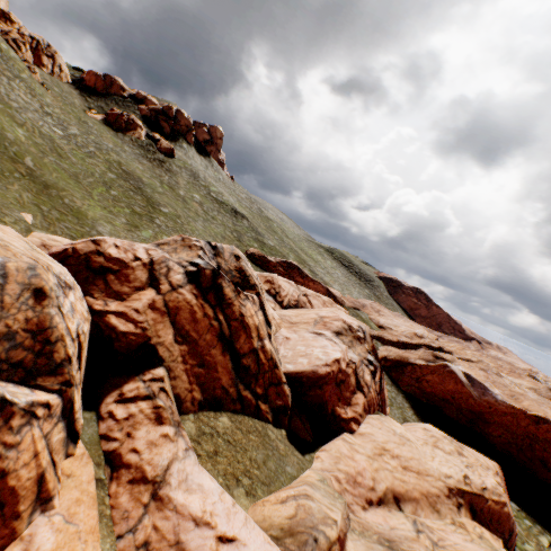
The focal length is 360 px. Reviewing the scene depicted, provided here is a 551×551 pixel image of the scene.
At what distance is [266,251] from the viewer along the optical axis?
2240 inches

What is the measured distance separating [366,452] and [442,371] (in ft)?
72.3

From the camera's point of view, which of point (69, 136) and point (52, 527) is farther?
point (69, 136)

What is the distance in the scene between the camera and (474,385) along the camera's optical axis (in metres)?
42.8

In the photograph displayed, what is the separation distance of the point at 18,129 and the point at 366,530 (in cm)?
4093

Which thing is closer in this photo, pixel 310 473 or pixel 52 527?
pixel 52 527

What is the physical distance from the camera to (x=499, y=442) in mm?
44036

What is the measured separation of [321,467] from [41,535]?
616 inches

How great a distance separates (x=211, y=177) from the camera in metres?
70.0

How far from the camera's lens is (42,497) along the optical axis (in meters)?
11.0

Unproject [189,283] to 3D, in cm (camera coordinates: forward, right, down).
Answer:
(2143, -523, 45)

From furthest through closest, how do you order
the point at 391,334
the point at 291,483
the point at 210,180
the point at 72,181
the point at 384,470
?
the point at 210,180, the point at 391,334, the point at 72,181, the point at 384,470, the point at 291,483

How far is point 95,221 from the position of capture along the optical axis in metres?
29.1

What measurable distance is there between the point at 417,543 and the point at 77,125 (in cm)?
5471

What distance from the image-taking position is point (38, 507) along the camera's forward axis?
35.7ft

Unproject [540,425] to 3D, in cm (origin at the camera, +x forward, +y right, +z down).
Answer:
(4144, 2844, 1616)

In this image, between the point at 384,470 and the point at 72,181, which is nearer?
the point at 384,470

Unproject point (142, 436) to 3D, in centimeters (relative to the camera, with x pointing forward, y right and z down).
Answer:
(1518, -575, 690)

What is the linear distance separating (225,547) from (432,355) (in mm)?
39561

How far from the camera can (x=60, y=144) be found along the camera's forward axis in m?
37.0

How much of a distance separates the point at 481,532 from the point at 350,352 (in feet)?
44.8

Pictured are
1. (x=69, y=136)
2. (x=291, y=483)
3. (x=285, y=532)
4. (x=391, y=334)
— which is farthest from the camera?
(x=391, y=334)

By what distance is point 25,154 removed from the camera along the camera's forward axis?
28776mm
